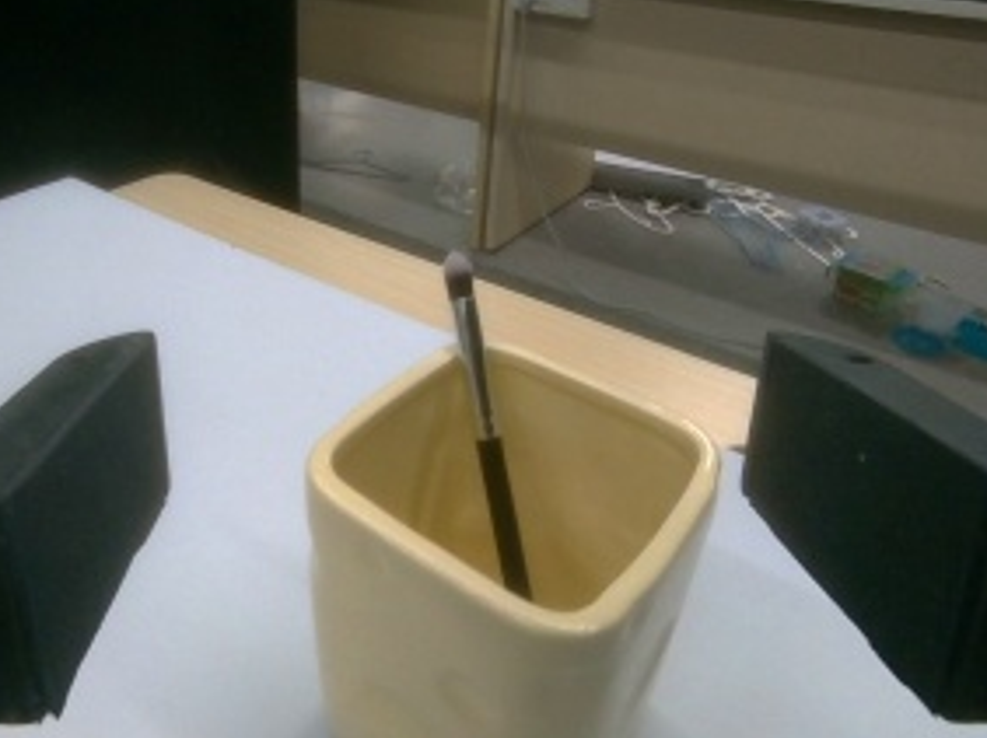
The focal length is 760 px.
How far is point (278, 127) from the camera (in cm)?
144.0
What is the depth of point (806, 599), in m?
0.289
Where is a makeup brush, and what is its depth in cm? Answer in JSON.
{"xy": [477, 375], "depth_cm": 21.7}
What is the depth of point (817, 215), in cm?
205.0
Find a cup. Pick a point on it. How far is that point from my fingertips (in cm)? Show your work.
Where the fingertips would meet: at (447, 366), depth ≈ 11.2 cm
Cup: at (456, 662), depth ≈ 16.7 cm
Ahead = object depth − fingertip depth = 16.7 − 11.2 = 5.5 cm
Right of the fingertips ≈ 0.6 cm
Down from the fingertips ≈ 6.9 cm
Straight-line distance = √(ahead² + right² + down²) = √(5.5² + 0.6² + 6.9²) = 8.8 cm
